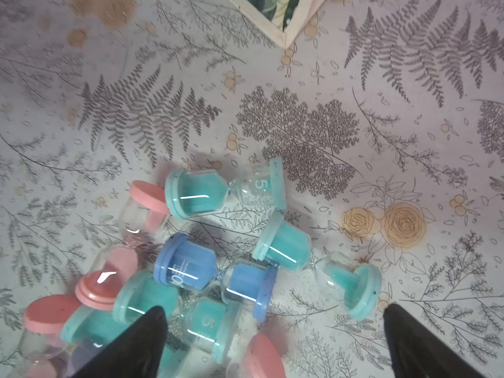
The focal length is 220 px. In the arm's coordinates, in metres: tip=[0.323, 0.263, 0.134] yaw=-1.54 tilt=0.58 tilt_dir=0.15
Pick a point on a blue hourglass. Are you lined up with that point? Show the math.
Blue hourglass: at (215, 271)
Spot straight below the gripper: (282, 272)
Offset right in the picture ≈ -0.062 m
Offset up in the picture ≈ -0.003 m
Picture right, in the arm's axes = (cos(yaw), sin(yaw)) = (cos(-1.54), sin(-1.54)) = (0.031, -1.000)
Picture up, in the arm's axes = (-sin(yaw), cos(yaw)) = (1.000, 0.031)
Move = offset right × picture right + offset up × picture up = -0.062 × (0.031, -1.000) + (-0.003) × (1.000, 0.031) = (-0.005, 0.062) m
New position = tip + move = (0.323, 0.263) + (-0.005, 0.062) = (0.318, 0.325) m
Distance to move = √((-0.005)² + 0.062²) = 0.062 m
Lined up (within 0.02 m)? 0.062 ≥ 0.02, so no
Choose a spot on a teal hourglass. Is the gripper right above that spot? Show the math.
Teal hourglass: at (286, 246)
Spot straight below the gripper: (282, 272)
Offset right in the picture ≈ 0.003 m
Offset up in the picture ≈ 0.021 m
Picture right, in the arm's axes = (cos(yaw), sin(yaw)) = (cos(-1.54), sin(-1.54)) = (0.031, -1.000)
Picture up, in the arm's axes = (-sin(yaw), cos(yaw)) = (1.000, 0.031)
Move = offset right × picture right + offset up × picture up = 0.003 × (0.031, -1.000) + 0.021 × (1.000, 0.031) = (0.021, -0.002) m
New position = tip + move = (0.323, 0.263) + (0.021, -0.002) = (0.344, 0.261) m
Distance to move = √(0.021² + (-0.002)²) = 0.021 m
Lined up (within 0.02 m)? 0.021 ≥ 0.02, so no
